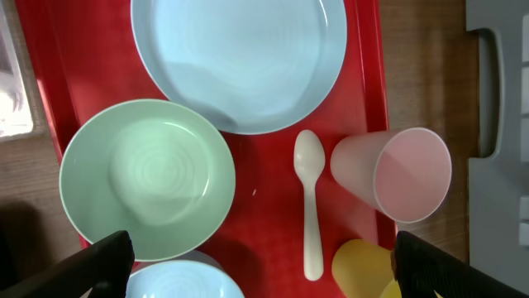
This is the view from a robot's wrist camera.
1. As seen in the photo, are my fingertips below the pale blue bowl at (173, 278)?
No.
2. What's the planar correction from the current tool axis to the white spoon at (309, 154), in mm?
Right: 45 millimeters, down: 50 millimeters.
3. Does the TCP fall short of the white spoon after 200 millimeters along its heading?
No.
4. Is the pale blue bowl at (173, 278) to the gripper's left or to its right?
Left.
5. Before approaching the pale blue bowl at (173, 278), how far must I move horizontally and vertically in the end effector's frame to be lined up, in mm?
Left: 80 millimeters, down: 133 millimeters.
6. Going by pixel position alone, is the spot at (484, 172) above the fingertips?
Yes.
